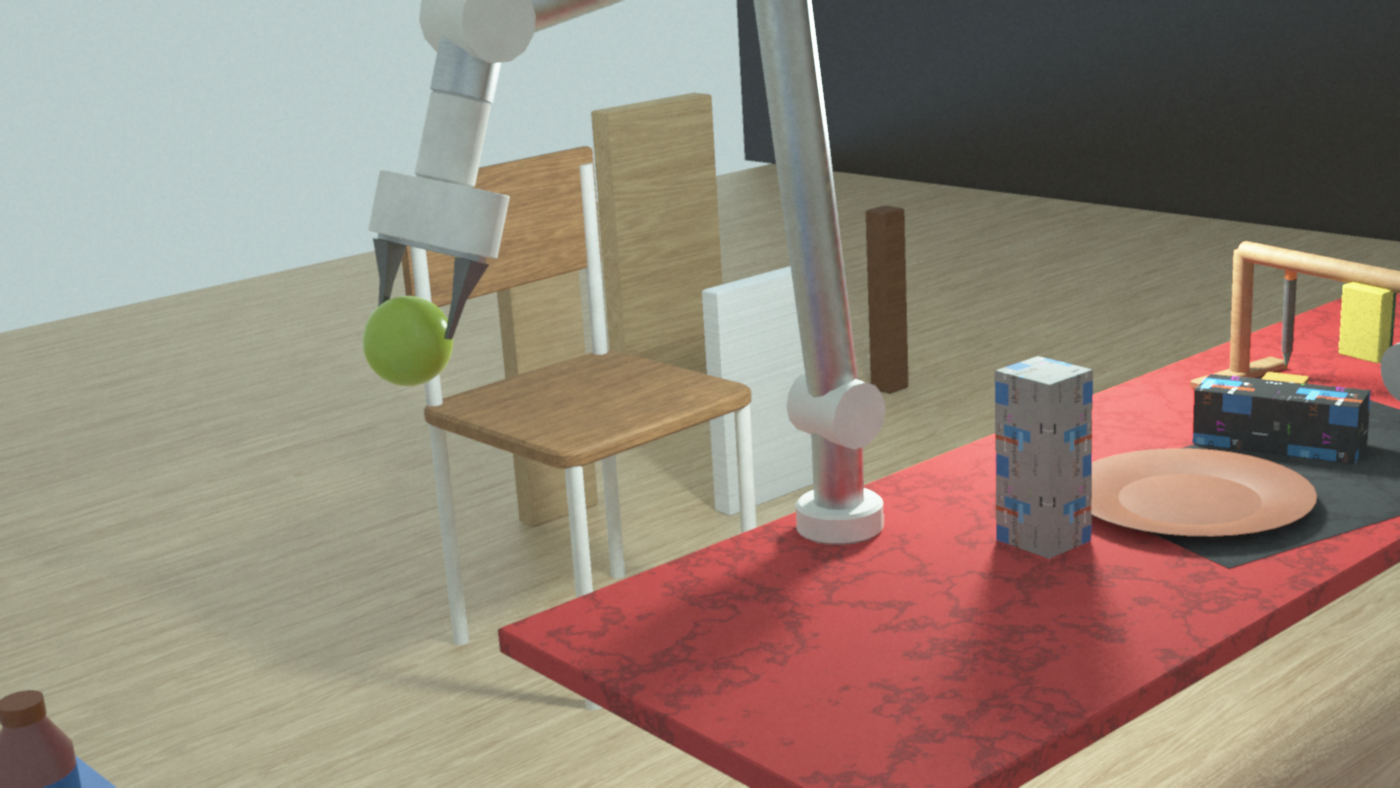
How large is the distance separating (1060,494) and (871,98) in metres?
5.43

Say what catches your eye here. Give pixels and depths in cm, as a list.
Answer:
- sponge (1367, 322): 211.2 cm
- plate (1197, 492): 194.7 cm

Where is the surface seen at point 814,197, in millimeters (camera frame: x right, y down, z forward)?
(118, -202, 1760)

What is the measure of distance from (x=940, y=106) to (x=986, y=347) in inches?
91.69

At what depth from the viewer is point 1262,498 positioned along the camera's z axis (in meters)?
1.92

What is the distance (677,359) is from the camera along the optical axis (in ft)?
14.93

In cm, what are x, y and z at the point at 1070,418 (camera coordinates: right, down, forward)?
(38.6, 2.5, 178.1)

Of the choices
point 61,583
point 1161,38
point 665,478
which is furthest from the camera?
point 1161,38

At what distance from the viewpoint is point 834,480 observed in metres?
1.87

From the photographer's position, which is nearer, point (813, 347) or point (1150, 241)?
point (813, 347)

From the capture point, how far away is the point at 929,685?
1557 mm

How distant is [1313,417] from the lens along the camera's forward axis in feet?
6.63

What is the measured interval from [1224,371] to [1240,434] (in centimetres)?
28.0

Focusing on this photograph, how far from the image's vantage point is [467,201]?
4.883 feet

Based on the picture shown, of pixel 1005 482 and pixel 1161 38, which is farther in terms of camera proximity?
pixel 1161 38

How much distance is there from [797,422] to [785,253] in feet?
13.37

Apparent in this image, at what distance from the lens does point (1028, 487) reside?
71.11 inches

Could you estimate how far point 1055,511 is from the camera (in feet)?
5.90
